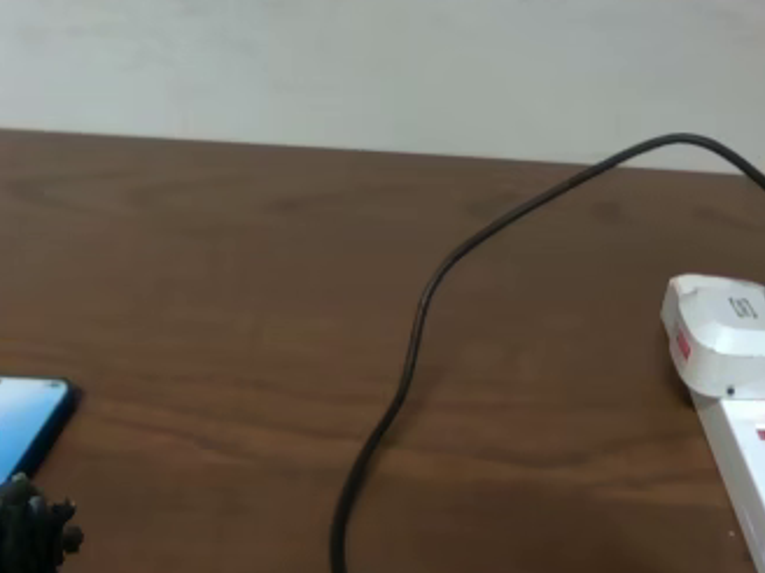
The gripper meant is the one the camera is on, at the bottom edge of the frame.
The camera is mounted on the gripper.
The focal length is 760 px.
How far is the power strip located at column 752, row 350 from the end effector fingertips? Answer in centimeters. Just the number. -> 26.4
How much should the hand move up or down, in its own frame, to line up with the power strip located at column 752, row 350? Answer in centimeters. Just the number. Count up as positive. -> -9.1
